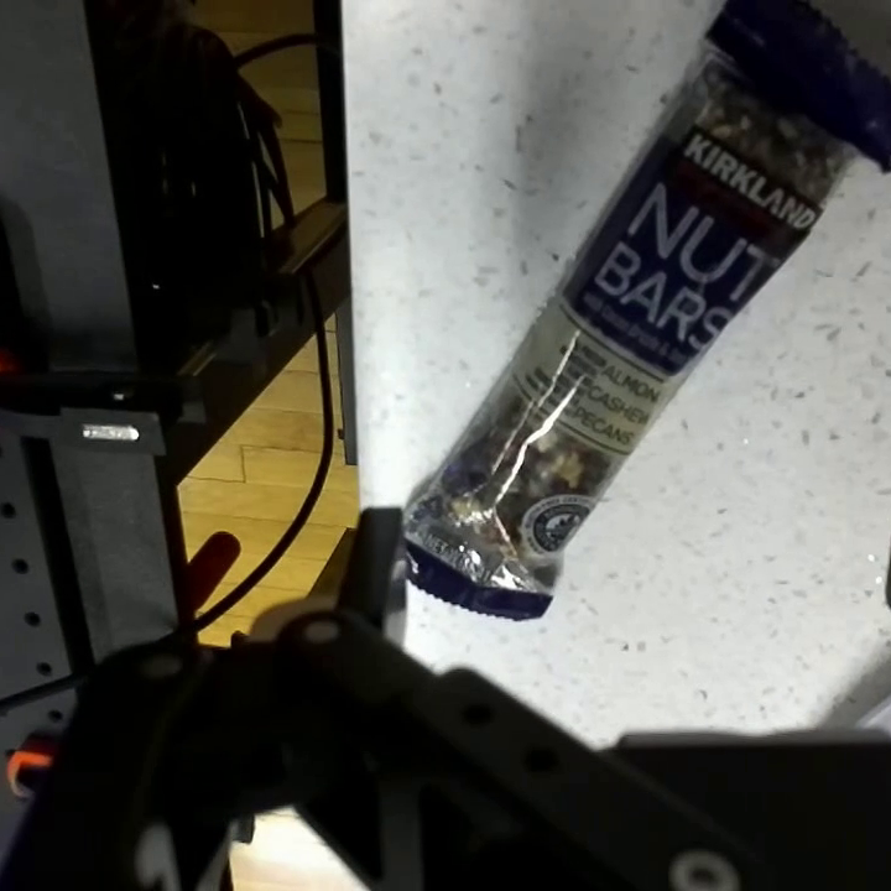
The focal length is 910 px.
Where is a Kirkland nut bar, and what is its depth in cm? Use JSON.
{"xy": [786, 107], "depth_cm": 18.0}
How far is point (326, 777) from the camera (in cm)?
11.9
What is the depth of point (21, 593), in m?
0.364
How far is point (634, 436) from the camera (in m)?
0.209
